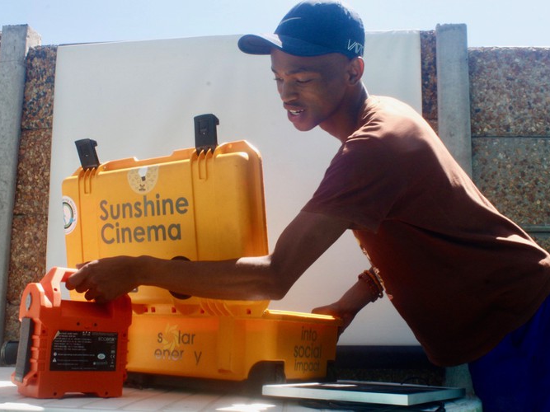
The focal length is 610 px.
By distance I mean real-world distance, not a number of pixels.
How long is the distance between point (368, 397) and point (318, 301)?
99 centimetres

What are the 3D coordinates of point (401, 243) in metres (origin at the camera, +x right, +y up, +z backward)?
(0.26, -0.08, -1.26)

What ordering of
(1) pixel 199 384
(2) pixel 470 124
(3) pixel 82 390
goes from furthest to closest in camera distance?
(2) pixel 470 124 > (1) pixel 199 384 > (3) pixel 82 390

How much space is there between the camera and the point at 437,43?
217cm

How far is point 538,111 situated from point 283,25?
111 centimetres

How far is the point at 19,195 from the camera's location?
227 centimetres

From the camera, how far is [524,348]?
1311 mm

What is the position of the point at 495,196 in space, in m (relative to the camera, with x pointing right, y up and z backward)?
(0.75, 0.03, -2.06)

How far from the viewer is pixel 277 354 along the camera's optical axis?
1398 mm

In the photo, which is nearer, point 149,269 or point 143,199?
point 149,269

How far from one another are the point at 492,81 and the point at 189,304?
4.50 ft

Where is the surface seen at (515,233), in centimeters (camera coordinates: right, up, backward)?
(53, -6, -133)

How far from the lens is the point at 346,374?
206cm

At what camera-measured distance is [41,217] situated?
2250 mm

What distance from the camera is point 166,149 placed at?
7.38 feet

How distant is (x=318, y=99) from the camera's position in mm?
1451

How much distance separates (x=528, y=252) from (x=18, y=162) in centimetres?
183

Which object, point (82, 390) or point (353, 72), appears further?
point (353, 72)

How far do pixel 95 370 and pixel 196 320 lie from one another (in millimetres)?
286

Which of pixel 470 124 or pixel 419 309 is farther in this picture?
pixel 470 124

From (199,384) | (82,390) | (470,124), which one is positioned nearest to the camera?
(82,390)

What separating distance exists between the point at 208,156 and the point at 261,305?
1.18 feet

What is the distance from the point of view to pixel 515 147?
6.85 feet
